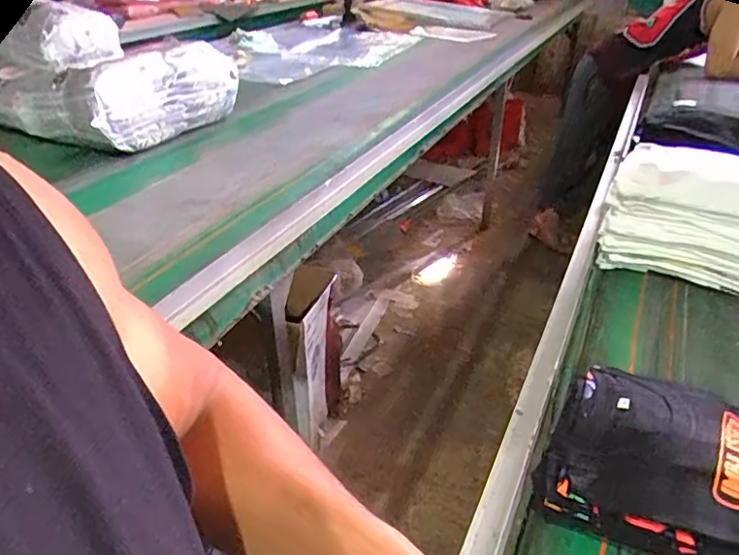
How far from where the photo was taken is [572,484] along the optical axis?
539 mm

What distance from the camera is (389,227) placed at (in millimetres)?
2793

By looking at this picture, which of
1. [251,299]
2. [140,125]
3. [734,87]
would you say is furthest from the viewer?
[734,87]

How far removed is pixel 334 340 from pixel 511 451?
1.06 meters

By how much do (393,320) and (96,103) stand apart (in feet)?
4.50

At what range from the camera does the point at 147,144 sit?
1.31 meters

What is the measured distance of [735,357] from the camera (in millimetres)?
792

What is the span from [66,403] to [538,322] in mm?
2143

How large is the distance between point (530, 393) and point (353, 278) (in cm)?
149.4

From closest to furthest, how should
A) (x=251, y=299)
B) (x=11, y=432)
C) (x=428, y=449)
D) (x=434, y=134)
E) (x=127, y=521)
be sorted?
(x=11, y=432) → (x=127, y=521) → (x=251, y=299) → (x=434, y=134) → (x=428, y=449)

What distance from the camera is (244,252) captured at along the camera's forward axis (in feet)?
3.23

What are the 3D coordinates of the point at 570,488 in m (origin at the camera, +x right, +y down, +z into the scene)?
(0.195, 0.205, 0.538)

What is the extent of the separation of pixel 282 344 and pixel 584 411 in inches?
28.31

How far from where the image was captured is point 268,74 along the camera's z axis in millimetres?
1901

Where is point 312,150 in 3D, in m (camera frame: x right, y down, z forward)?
(-0.138, -0.307, 1.343)

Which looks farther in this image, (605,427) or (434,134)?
(434,134)

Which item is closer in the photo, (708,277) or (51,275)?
(51,275)

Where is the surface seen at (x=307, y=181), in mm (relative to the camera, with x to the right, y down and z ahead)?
(-136, -212, 1226)

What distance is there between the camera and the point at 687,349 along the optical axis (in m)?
0.81

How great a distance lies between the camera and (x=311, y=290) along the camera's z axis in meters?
1.62

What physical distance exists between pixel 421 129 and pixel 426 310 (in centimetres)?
98.3

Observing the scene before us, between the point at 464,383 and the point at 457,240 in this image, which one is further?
the point at 457,240

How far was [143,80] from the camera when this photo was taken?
1.29 metres
